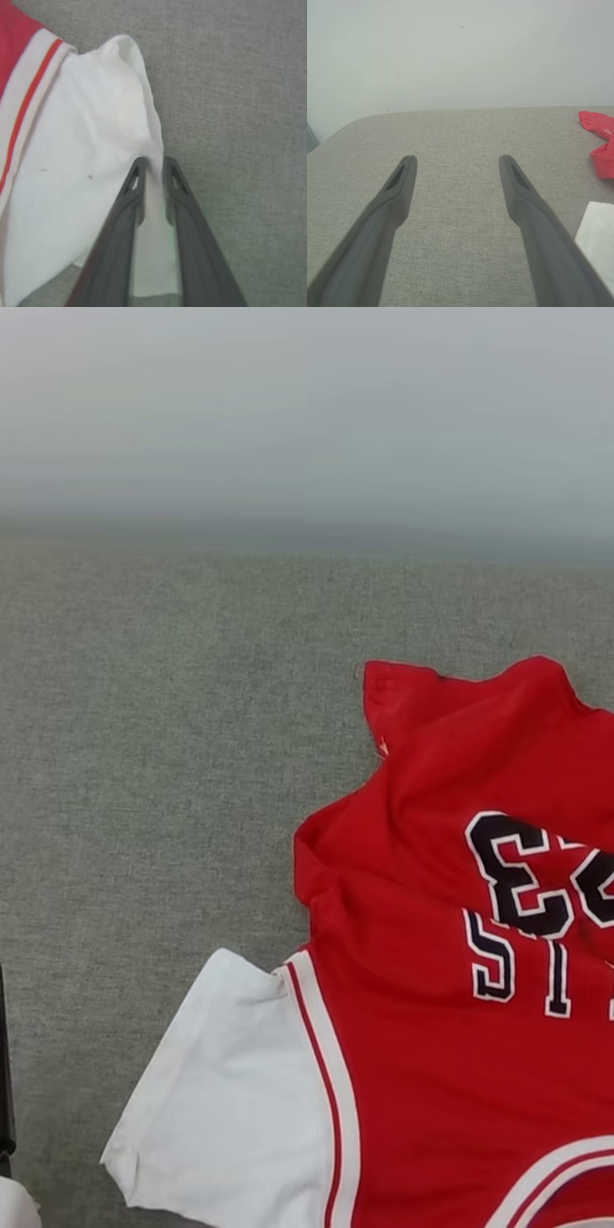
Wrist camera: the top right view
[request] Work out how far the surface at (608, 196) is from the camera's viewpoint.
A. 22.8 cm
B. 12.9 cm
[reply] A
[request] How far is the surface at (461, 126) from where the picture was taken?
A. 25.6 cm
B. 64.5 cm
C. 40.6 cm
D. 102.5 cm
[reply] C
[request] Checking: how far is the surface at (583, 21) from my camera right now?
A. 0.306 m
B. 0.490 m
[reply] B
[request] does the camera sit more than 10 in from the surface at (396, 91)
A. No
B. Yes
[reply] B
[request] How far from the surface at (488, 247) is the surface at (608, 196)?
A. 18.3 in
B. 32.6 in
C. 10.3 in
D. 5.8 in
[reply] D
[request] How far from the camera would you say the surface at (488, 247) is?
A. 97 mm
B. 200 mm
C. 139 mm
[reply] B
